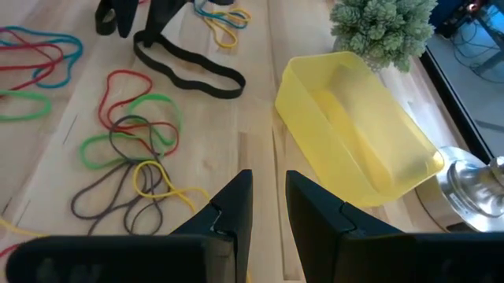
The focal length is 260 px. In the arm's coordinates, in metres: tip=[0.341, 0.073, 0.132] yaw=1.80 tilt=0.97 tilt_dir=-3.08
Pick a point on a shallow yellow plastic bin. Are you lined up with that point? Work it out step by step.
Shallow yellow plastic bin: at (372, 154)
Going straight down, the gripper lands at: (221, 250)
Offset right in the picture ≈ 0.197 m
Offset up in the picture ≈ 0.132 m
Picture right, in the arm's axes = (cos(yaw), sin(yaw)) = (cos(1.80), sin(1.80)) = (-0.227, 0.974)
Picture up, in the arm's axes = (-sin(yaw), cos(yaw)) = (-0.974, -0.227)
Move = offset right × picture right + offset up × picture up = 0.197 × (-0.227, 0.974) + 0.132 × (-0.974, -0.227) = (-0.173, 0.162) m
Target = tip + move = (0.341, 0.073) + (-0.173, 0.162) = (0.168, 0.235) m
Distance to move = √((-0.173)² + 0.162²) = 0.237 m
Lined up (within 0.02 m)? 0.237 ≥ 0.02, so no
